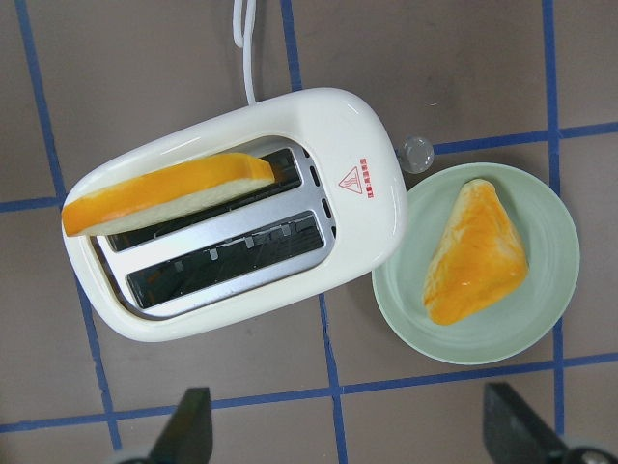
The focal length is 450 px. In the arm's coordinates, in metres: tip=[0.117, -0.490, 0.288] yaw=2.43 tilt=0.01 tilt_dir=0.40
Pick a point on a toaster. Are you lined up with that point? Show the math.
Toaster: at (217, 266)
Spot straight below the gripper: (330, 294)
Error right in the image: about -0.081 m
Error up in the image: about 0.013 m
Image right, in the arm's axes = (cos(yaw), sin(yaw)) = (cos(2.43), sin(2.43)) = (-0.757, 0.653)
Image up, in the arm's axes = (-sin(yaw), cos(yaw)) = (-0.653, -0.757)
Move = error right * image right + error up * image up = -0.081 * (-0.757, 0.653) + 0.013 * (-0.653, -0.757) = (0.053, -0.063) m
Target = tip + move = (0.117, -0.490) + (0.053, -0.063) = (0.170, -0.553) m
Length of the move = sqrt(0.053^2 + (-0.063)^2) = 0.082 m
Lined up (within 0.02 m)? 0.082 >= 0.02, so no
